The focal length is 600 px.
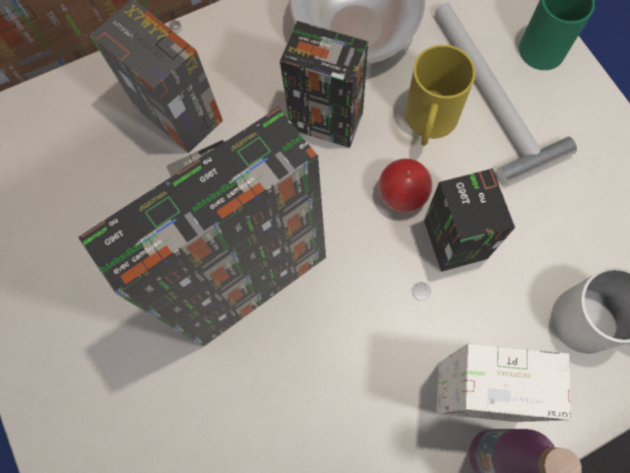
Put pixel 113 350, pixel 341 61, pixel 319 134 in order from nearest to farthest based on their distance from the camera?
pixel 341 61 < pixel 113 350 < pixel 319 134

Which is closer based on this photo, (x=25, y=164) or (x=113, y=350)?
(x=113, y=350)

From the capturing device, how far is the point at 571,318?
26.79 inches

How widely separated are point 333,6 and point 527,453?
674 millimetres

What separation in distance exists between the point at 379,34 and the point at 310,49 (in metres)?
0.233

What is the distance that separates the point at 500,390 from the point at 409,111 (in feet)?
1.348

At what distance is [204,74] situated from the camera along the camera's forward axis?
73.5 cm

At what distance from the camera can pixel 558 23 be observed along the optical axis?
75.9cm

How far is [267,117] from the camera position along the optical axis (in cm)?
49.9

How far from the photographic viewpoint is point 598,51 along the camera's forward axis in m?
1.600

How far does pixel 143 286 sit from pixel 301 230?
191mm

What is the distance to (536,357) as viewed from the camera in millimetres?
558

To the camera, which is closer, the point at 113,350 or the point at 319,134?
the point at 113,350

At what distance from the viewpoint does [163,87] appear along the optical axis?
2.266 ft

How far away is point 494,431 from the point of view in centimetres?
64.9

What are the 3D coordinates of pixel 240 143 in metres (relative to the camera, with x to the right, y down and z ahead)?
(-0.061, -0.076, 0.492)

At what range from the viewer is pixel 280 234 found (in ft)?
1.925

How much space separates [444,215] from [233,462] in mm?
381

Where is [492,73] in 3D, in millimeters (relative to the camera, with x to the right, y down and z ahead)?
(252, -231, 831)

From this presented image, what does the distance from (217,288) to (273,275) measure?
10.2 cm

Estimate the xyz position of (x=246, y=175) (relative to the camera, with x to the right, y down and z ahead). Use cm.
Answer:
(-5.5, -4.9, 48.3)

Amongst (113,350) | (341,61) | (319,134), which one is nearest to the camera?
(341,61)
